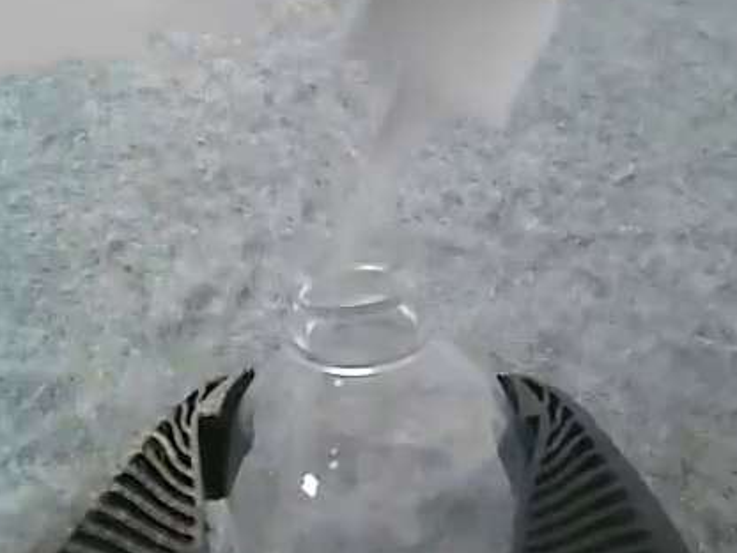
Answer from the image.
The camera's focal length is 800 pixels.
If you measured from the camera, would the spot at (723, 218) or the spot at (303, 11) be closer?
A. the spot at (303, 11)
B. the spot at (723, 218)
B. the spot at (723, 218)
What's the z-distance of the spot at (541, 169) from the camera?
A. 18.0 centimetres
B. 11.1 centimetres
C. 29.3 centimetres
C. 29.3 centimetres
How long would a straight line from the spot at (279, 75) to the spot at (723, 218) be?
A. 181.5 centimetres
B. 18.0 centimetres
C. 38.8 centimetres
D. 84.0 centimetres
B. 18.0 centimetres
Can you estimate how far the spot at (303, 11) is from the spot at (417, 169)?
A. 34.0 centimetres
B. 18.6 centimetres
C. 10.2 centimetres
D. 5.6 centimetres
C. 10.2 centimetres
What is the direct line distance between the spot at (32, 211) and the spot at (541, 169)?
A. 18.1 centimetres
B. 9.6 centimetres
A. 18.1 centimetres
